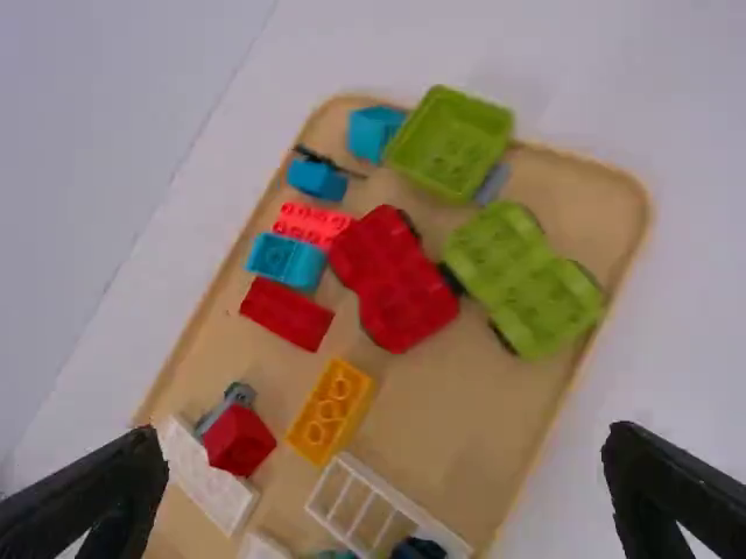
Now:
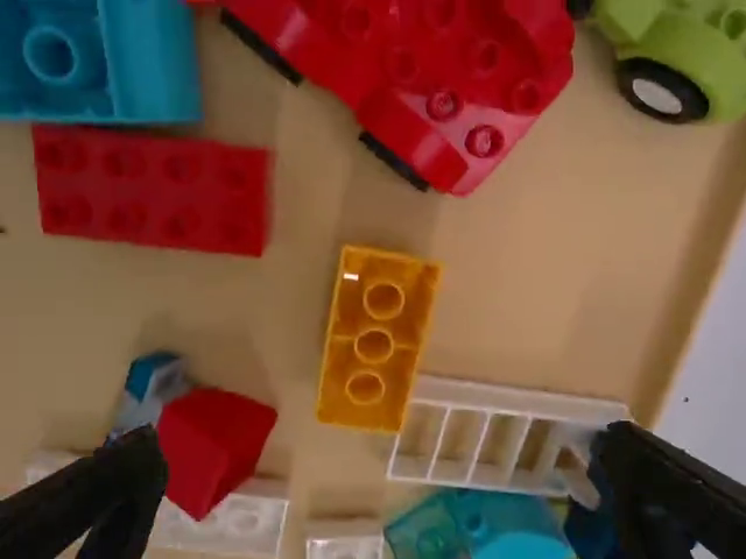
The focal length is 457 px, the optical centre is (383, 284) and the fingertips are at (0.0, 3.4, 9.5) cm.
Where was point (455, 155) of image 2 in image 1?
[391, 333]
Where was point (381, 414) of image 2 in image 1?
[315, 452]
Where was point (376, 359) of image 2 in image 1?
[324, 418]
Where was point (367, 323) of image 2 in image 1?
[328, 397]
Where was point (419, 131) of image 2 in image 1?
[375, 317]
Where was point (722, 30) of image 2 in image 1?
[516, 314]
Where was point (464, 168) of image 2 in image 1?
[397, 341]
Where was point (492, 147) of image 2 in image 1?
[412, 337]
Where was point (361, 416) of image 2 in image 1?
[307, 449]
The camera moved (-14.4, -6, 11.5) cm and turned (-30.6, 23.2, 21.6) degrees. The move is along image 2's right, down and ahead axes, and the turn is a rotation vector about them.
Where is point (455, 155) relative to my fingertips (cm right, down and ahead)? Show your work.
In image 1: (391, 333)
Lens distortion: small
With the camera's turn undone = (391, 333) rotated by (30.6, -23.2, -21.6) degrees = (157, 105)
Shift in x = 157 − 455 = -298 px
Pixels from centre = 157 − 383 = -226 px
Depth = (focal length × move right − pixels from centre × move ahead) / shift = (457 × (-14.4) − (-226) × 11.5) / (-298) = (-6580.8 − (-2599)) / (-298) = -3981.8 / (-298) = 13.4 cm
Right of the camera = (x − centre x) × depth / focal length = (455 − 383) × 13.4 / 457 = 2.1 cm
Down from the camera = (y − centre y) × depth / focal length = (155 − 284) × 13.4 / 457 = -3.8 cm
Offset = (right, down, depth) − fingertips = (2.1, -3.8, 13.4) − (0.0, 3.4, 9.5) = (2.1, -7.2, 3.9) cm
If I closed now, would that point be between the fingertips? no
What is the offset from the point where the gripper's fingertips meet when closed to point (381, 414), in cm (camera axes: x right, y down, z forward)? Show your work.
In image 1: (315, 452)
Lens distortion: small
With the camera's turn undone = (315, 452) rotated by (30.6, -23.2, -21.6) degrees = (142, 259)
Shift in x = 142 − 381 = -239 px
Pixels from centre = 142 − 383 = -241 px
Depth = (focal length × move right − pixels from centre × move ahead) / shift = (457 × (-14.4) − (-241) × 11.5) / (-239) = (-6580.8 − (-2771.5)) / (-239) = -3809.3 / (-239) = 15.9 cm
Right of the camera = (x − centre x) × depth / focal length = (381 − 383) × 15.9 / 457 = -0.1 cm
Down from the camera = (y − centre y) × depth / focal length = (414 − 284) × 15.9 / 457 = 4.5 cm
Offset = (right, down, depth) − fingertips = (-0.1, 4.5, 15.9) − (0.0, 3.4, 9.5) = (-0.1, 1.1, 6.4) cm
If I closed now, would that point be between the fingertips? no
